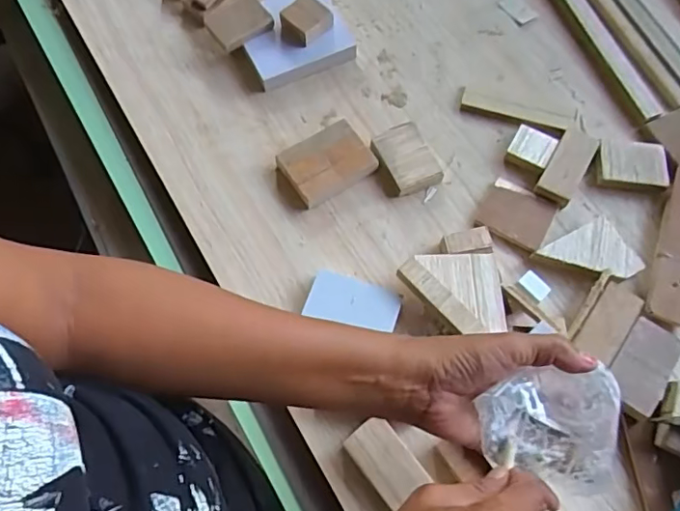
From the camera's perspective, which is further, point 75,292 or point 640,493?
point 640,493

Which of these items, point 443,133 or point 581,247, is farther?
point 443,133

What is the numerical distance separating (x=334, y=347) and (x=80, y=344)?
0.14 meters

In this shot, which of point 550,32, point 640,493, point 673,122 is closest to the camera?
point 640,493

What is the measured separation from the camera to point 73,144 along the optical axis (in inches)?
24.63

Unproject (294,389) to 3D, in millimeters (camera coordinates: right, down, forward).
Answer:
(-26, 78, 314)

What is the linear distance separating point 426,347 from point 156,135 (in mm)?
369

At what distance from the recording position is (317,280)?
493 millimetres

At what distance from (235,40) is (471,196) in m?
0.29

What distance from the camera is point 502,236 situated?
510 millimetres

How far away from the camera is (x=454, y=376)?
1.031 feet

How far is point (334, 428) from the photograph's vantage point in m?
0.45

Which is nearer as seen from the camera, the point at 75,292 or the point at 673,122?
the point at 75,292

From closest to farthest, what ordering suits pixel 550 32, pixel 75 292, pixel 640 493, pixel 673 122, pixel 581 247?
pixel 75 292 < pixel 640 493 < pixel 581 247 < pixel 673 122 < pixel 550 32

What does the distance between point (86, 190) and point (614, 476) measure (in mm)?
607

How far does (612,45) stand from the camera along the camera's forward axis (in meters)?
0.60

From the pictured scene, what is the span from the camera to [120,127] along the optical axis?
1.857 feet

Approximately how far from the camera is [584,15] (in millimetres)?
621

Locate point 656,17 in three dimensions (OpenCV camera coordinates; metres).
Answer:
(0.348, -0.261, 0.593)

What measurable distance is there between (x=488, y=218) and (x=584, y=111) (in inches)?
6.53

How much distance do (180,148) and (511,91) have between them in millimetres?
349

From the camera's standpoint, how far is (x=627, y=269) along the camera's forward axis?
483mm

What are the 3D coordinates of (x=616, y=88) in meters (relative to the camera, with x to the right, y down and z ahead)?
(0.297, -0.179, 0.578)
